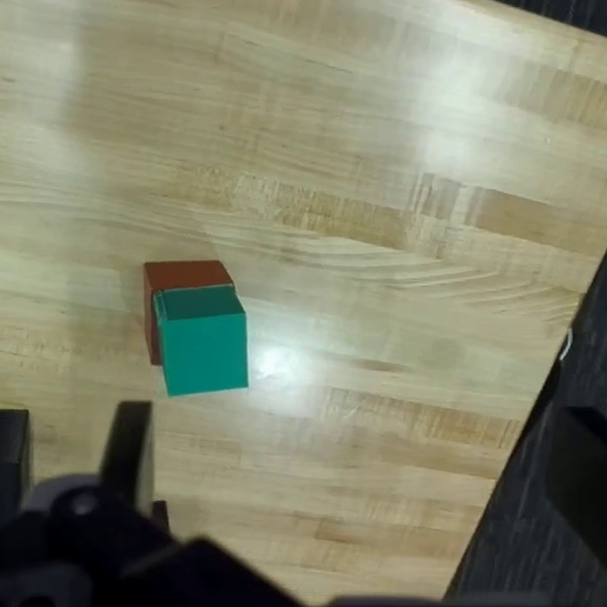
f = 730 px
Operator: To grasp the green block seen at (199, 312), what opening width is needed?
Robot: That'd be about 2 inches.
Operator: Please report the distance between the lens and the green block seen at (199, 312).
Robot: 15 inches, roughly.
